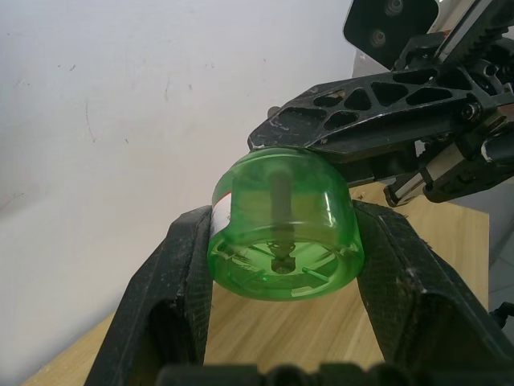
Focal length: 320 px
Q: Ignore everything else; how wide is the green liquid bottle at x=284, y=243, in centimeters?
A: Best guess: 3.6 cm.
